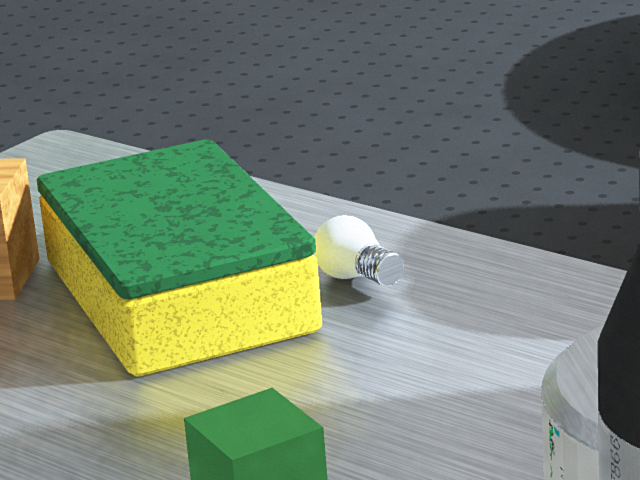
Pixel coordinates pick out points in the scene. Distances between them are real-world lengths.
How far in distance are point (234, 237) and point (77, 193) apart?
0.071 m

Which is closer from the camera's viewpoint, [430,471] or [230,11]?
[430,471]

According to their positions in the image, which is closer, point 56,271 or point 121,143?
point 56,271

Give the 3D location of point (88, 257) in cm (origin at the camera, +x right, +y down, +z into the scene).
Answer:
(-7.6, 0.6, 66.1)

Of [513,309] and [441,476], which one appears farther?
[513,309]

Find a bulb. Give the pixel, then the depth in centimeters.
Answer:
(355, 252), 67.8 centimeters

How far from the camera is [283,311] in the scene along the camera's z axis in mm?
649

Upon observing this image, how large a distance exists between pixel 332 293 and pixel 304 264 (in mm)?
41

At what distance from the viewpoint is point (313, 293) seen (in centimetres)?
65.1

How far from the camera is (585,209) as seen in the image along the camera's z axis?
738mm

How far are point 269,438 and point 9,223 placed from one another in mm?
184

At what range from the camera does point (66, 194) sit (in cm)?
69.2

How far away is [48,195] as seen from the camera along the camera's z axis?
69.4 centimetres

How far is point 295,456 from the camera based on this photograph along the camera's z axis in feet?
1.787

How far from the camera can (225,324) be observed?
25.30 inches

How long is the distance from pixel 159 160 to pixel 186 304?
0.309 feet

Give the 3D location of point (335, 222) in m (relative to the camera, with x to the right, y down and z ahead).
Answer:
(0.005, -0.006, 0.685)

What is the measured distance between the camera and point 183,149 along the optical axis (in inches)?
28.42
